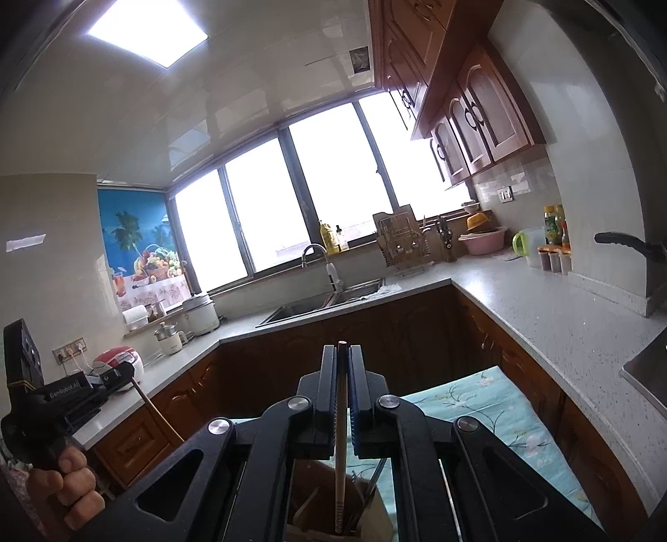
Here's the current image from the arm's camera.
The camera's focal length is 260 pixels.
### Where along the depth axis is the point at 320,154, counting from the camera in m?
1.67

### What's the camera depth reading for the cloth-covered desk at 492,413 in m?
0.35

